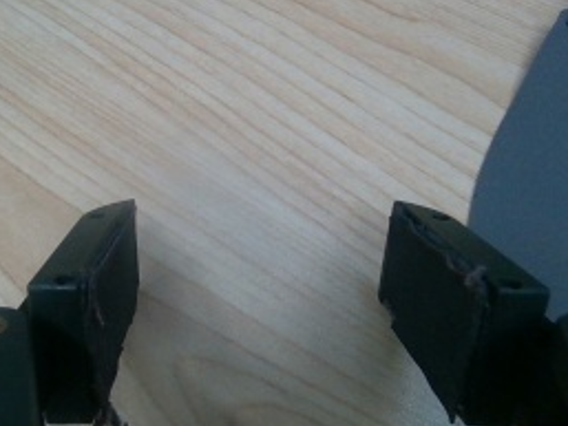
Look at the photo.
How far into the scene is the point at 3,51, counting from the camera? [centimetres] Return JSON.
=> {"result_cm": 13.8}
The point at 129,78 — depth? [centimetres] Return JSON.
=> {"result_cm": 13.8}
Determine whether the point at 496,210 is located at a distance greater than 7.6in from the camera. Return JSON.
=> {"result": false}
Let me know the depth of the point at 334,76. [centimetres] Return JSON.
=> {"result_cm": 14.7}
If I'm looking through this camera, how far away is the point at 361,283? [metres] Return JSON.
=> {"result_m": 0.115}
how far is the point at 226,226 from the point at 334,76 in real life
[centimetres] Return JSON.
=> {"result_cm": 6.1}
